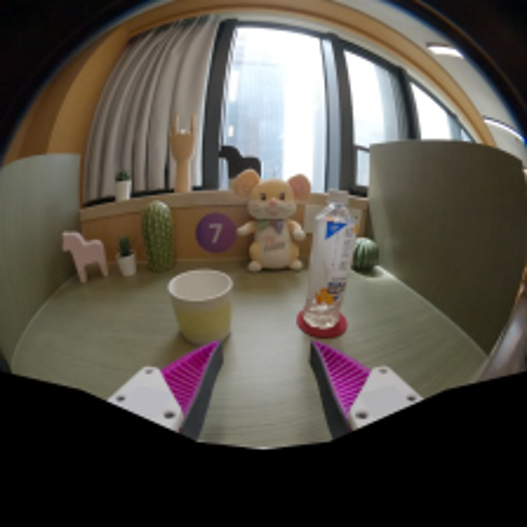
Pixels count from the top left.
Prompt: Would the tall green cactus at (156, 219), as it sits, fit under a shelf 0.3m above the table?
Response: Yes

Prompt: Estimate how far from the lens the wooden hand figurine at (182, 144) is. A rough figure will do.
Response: 0.54m

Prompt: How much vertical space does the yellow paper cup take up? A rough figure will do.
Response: 0.09m

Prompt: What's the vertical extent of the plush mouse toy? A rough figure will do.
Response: 0.23m

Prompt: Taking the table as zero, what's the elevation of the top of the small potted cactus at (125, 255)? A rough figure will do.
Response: 0.10m

